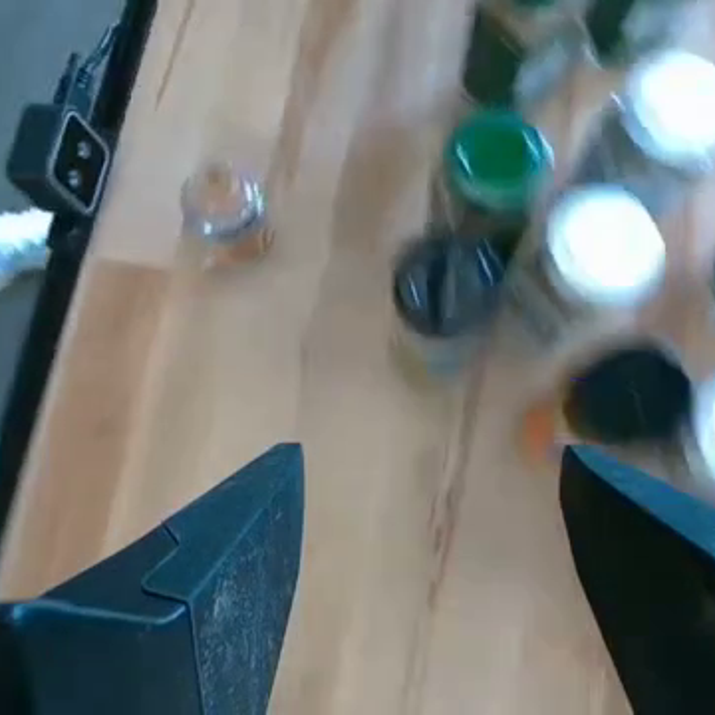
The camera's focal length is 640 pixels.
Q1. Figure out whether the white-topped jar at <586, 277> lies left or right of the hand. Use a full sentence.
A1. Relative to the gripper, the white-topped jar at <586, 277> is on the right.

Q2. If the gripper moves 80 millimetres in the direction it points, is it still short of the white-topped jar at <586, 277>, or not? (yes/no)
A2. yes

